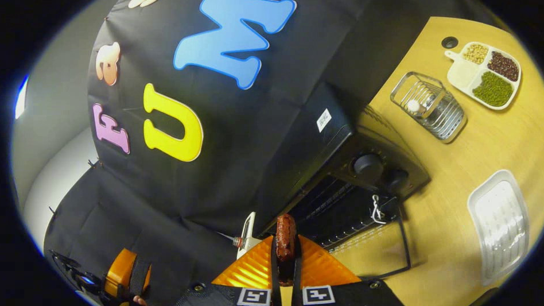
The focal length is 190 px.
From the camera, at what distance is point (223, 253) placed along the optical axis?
2.695 ft

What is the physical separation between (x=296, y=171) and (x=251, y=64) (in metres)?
0.38

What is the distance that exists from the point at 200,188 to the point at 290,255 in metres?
0.75

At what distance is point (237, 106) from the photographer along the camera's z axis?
542 mm

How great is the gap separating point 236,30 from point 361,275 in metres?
0.70

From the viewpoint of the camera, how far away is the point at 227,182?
0.74 metres

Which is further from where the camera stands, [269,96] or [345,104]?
[269,96]

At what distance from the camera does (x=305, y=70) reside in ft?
1.46

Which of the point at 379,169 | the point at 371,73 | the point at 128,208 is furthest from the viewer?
the point at 128,208

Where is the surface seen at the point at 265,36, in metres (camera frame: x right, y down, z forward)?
(-0.022, -0.357, 0.402)

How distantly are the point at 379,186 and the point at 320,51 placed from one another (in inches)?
15.82

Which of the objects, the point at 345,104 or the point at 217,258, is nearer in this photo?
the point at 345,104

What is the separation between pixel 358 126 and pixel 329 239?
0.25 m

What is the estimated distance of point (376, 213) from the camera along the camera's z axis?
22.6 centimetres

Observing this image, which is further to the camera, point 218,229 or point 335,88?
point 218,229

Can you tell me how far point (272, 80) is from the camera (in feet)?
1.57

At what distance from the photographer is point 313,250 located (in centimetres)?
10.2

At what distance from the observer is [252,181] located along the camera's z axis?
2.351 ft

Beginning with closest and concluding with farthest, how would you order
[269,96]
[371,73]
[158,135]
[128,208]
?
[371,73], [269,96], [158,135], [128,208]

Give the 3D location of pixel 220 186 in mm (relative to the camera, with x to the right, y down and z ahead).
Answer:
(-222, 158, 748)

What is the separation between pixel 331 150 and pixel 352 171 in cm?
4.0

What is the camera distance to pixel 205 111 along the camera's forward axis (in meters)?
0.56

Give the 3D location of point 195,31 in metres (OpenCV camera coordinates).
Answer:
(-0.235, -0.412, 0.396)
